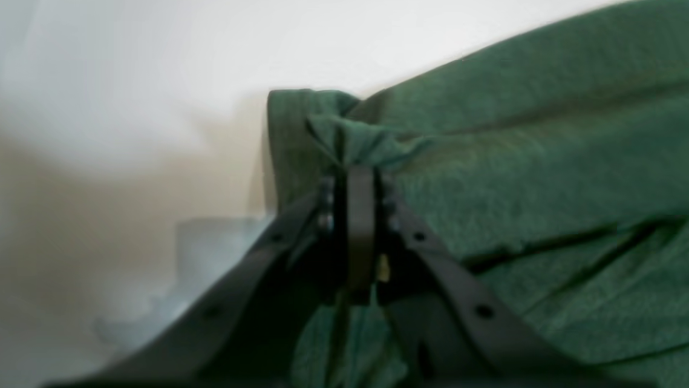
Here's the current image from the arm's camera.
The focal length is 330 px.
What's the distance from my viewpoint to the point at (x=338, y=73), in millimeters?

175 millimeters

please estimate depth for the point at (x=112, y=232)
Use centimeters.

19.1 centimeters

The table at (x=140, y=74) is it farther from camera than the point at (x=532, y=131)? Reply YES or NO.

YES

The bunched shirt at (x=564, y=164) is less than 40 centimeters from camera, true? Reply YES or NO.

YES

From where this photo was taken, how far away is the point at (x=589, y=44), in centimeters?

15.7 centimeters

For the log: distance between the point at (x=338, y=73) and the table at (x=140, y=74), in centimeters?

10.7 centimeters

